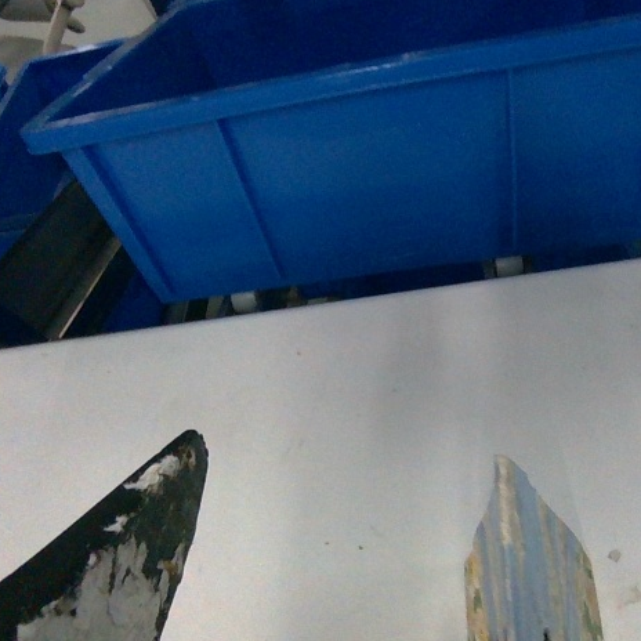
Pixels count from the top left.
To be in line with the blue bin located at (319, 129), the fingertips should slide 0.056 m left.
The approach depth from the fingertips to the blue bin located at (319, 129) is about 0.306 m.
